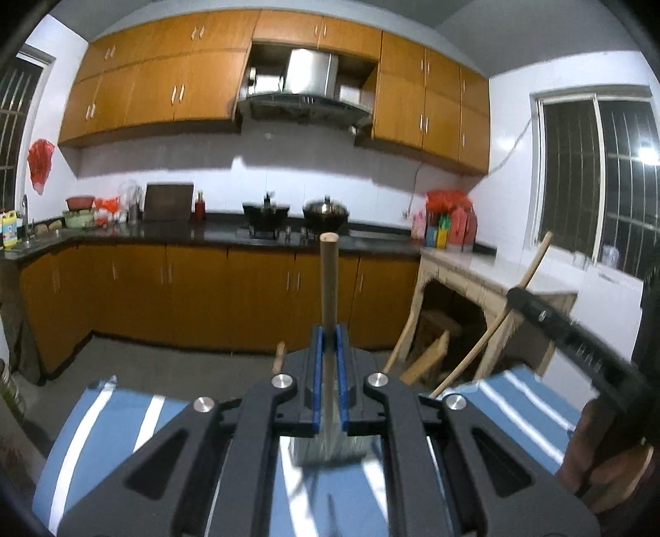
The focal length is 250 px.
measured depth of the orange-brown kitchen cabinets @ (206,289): 4.4 feet.
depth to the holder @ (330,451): 1.0 feet.
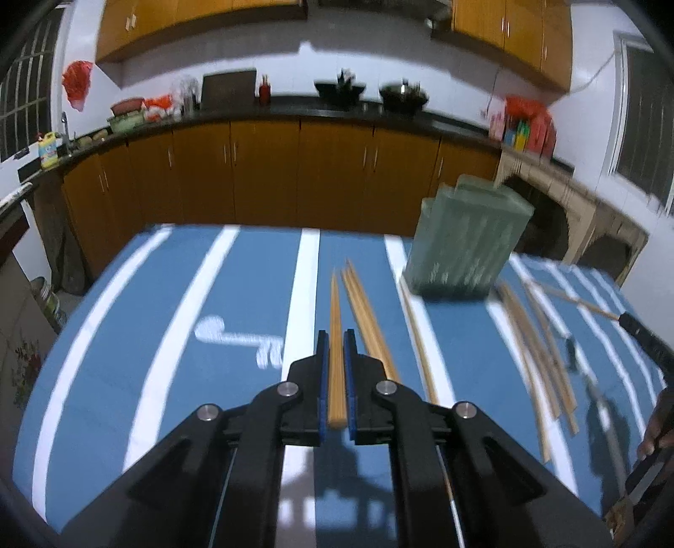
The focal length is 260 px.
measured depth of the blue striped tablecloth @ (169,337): 0.7 feet.
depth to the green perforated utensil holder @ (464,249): 0.9 feet.
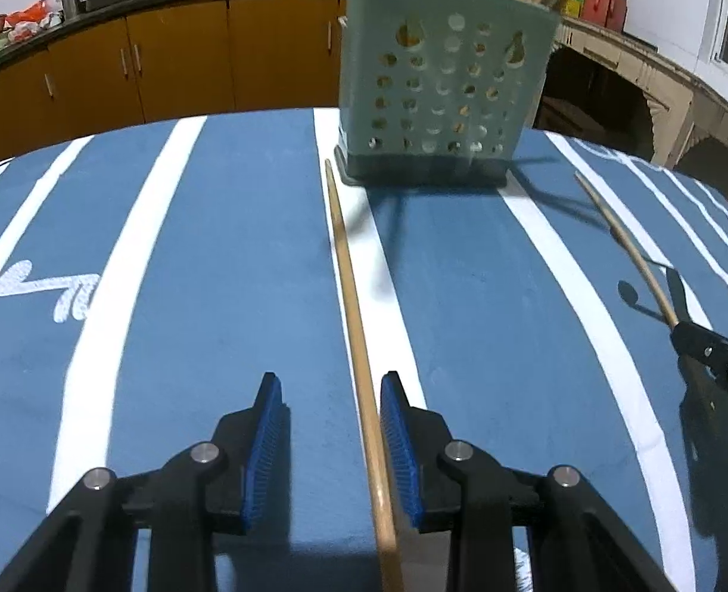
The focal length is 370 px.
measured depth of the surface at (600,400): 0.5 feet.
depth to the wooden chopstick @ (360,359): 0.5 feet.
